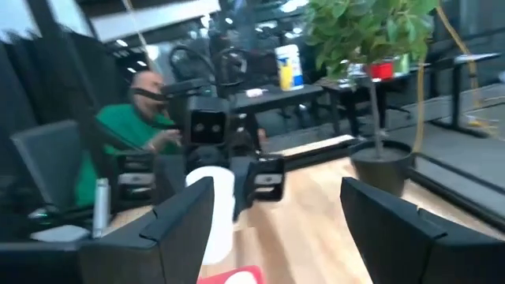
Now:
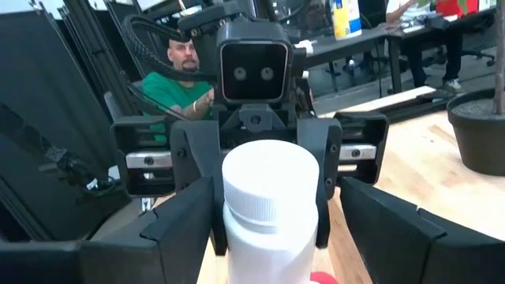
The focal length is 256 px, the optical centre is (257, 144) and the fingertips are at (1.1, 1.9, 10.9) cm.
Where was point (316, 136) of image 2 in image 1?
[241, 168]
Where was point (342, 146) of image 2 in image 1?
[260, 175]
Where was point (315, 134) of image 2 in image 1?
[241, 166]
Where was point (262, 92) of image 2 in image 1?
[212, 139]
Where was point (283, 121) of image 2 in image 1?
[225, 157]
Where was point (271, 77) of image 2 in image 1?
[218, 131]
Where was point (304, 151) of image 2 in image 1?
[231, 176]
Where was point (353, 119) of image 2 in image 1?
[268, 158]
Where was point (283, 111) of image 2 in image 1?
[225, 151]
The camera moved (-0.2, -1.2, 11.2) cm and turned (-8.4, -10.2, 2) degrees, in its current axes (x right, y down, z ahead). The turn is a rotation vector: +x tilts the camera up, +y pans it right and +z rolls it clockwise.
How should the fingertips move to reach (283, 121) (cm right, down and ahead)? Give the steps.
Same point in image 1: (225, 157)
Lens distortion: small, but there's too little parallax to triangulate reliably
Depth ≈ 18.3 cm
Right of the camera = (x - centre x) · depth / focal length = (283 - 257) · 18.3 / 256 = 1.9 cm
Down from the camera = (y - centre y) · depth / focal length = (121 - 144) · 18.3 / 256 = -1.6 cm
From the fingertips = (right, down, depth) - fingertips = (1.9, -1.6, 18.3) - (1.1, 1.9, 10.9) = (0.8, -3.5, 7.4) cm
Is that point where the fingertips would close? no
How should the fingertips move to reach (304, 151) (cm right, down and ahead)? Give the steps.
Same point in image 1: (231, 176)
Lens distortion: small
With the camera's turn undone = (231, 176) rotated by (8.4, 10.2, -2) degrees = (277, 138)
Parallax in x = 277 - 304 = -27 px
Pixels from centre = 277 - 257 = 20 px
Depth = (focal length · move right - pixels from centre · move ahead) / parallax = (256 · (-0.2) - 20 · 11.2) / (-27) = (-51.2 - 224) / (-27) = -275.2 / (-27) = 10.2 cm
Right of the camera = (x - centre x) · depth / focal length = (304 - 257) · 10.2 / 256 = 1.9 cm
Down from the camera = (y - centre y) · depth / focal length = (151 - 144) · 10.2 / 256 = 0.3 cm
From the fingertips = (right, down, depth) - fingertips = (1.9, 0.3, 10.2) - (1.1, 1.9, 10.9) = (0.8, -1.6, -0.7) cm
Is that point where the fingertips would close? maybe
